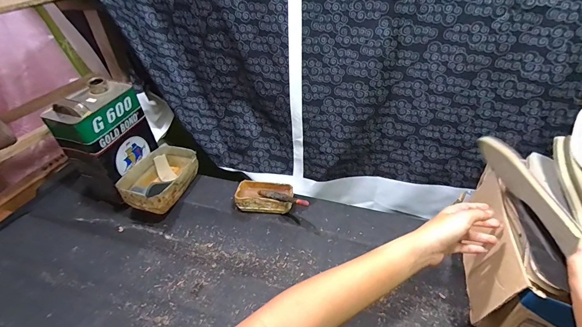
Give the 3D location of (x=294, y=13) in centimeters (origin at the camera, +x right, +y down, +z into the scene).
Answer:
(0.7, -31.3, 62.3)

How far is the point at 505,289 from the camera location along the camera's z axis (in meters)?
0.383

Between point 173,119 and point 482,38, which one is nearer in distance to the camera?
point 482,38

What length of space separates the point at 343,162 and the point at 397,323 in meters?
0.398

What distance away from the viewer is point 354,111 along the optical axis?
0.707m

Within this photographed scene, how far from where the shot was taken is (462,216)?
1.201 ft

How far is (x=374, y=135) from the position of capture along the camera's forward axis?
753mm

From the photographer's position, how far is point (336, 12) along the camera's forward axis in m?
0.612

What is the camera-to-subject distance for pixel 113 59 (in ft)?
2.761

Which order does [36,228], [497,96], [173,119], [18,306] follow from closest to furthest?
1. [18,306]
2. [497,96]
3. [36,228]
4. [173,119]

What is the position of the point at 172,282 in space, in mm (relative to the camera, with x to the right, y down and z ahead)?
(-223, 223, 559)

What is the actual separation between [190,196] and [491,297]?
24.85 inches

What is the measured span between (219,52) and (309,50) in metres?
0.231

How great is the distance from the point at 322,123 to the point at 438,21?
0.316 meters

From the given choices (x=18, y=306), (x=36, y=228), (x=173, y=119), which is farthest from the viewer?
(x=173, y=119)

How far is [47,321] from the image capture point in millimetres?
517

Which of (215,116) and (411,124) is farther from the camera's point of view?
(215,116)

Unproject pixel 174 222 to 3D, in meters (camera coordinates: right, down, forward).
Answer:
(-0.276, 0.139, 0.707)

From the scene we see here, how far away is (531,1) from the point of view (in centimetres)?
52.5

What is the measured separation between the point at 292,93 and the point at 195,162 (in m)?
0.299

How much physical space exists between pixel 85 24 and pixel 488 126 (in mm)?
1037

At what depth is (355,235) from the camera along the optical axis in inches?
24.81

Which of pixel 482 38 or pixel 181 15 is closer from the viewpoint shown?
pixel 482 38
